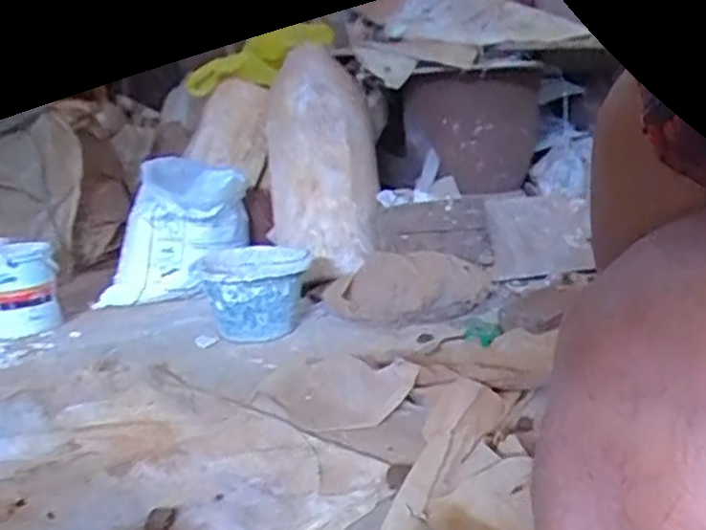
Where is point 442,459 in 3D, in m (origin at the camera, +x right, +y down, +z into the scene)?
(0.113, 0.246, 0.848)

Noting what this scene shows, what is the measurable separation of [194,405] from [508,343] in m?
0.584

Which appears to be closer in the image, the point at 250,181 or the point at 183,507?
the point at 183,507

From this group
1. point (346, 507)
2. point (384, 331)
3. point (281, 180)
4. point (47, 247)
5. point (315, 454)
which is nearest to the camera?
point (346, 507)

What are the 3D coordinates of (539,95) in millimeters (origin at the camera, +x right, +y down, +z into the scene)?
(542, -495, 1953)

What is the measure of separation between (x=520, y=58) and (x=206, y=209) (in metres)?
0.871

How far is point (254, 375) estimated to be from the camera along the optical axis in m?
1.198

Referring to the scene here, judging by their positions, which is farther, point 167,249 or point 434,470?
point 167,249

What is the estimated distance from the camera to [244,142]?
1.990 metres

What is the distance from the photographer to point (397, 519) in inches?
30.34

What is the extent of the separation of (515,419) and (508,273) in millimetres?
709

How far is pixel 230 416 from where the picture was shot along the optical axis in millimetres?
1051

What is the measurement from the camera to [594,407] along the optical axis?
17.6 cm

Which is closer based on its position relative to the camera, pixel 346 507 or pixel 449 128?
pixel 346 507

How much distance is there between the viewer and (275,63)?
1.943 meters

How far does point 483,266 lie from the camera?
1.638m

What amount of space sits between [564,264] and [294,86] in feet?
2.786

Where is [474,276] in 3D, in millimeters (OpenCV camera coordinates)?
(280, 28, 1550)

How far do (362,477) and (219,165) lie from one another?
1.167 meters

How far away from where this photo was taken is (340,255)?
1.605 meters

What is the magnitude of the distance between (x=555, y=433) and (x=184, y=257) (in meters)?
1.546

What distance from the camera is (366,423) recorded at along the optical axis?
100.6cm

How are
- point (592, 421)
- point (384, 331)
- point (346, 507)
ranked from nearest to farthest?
point (592, 421) → point (346, 507) → point (384, 331)
